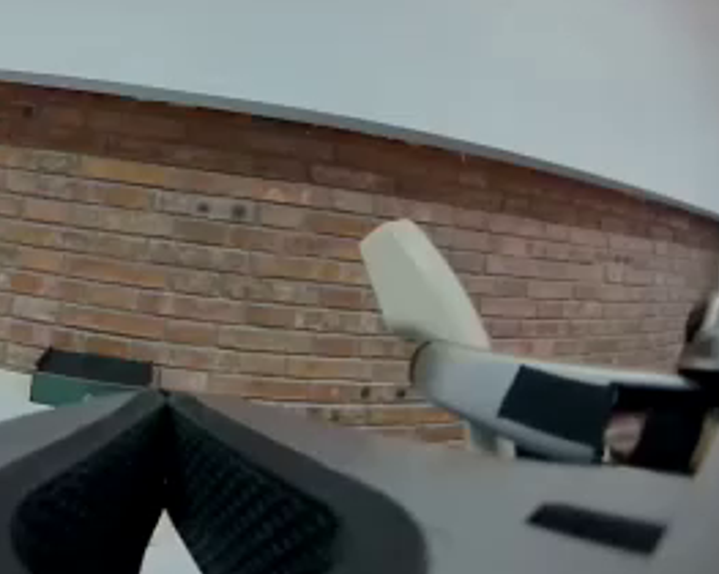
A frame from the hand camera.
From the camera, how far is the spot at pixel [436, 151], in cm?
approx. 117.0 centimeters

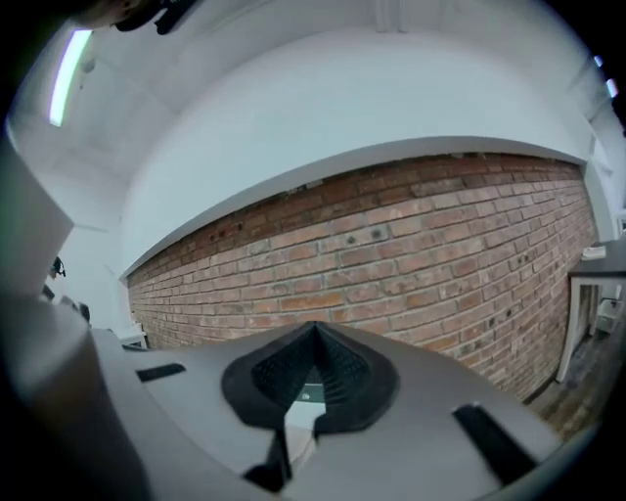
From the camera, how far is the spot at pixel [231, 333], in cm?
approx. 58.0 centimeters

